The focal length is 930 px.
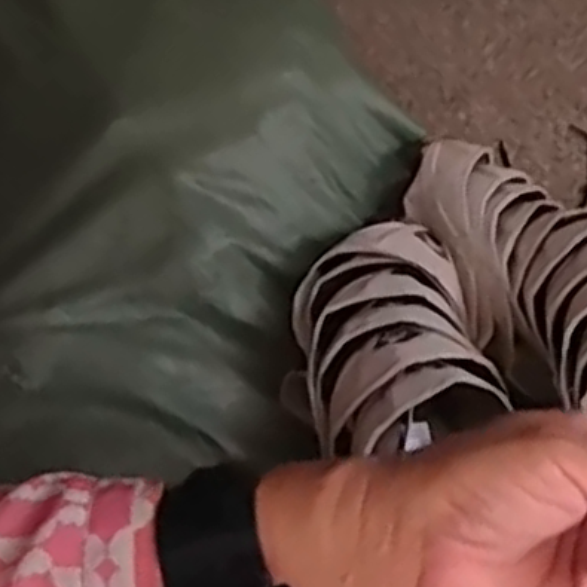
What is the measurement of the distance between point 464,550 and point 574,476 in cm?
4.5

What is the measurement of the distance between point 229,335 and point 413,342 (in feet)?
0.56

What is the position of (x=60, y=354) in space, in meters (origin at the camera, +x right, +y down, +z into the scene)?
(-0.196, 0.049, 0.821)

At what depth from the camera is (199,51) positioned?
98.7 centimetres

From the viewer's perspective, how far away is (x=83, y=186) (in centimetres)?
86.5

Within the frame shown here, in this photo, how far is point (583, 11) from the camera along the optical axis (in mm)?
1225

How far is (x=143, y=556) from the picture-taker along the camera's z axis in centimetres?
34.0

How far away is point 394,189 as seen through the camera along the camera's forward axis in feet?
3.20

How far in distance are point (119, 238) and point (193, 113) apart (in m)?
0.14

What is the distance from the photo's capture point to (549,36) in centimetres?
120.4

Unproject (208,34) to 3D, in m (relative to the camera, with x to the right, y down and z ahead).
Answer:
(-0.092, -0.280, 0.993)

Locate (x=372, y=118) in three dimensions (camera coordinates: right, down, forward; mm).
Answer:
(82, -183, 958)

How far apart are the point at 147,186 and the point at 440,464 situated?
577 millimetres

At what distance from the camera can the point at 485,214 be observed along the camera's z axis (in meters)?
0.88

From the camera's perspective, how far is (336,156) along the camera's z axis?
37.21 inches

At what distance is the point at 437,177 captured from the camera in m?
0.91

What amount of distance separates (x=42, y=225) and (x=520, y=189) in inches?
17.96

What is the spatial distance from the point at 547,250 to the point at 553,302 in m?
0.06
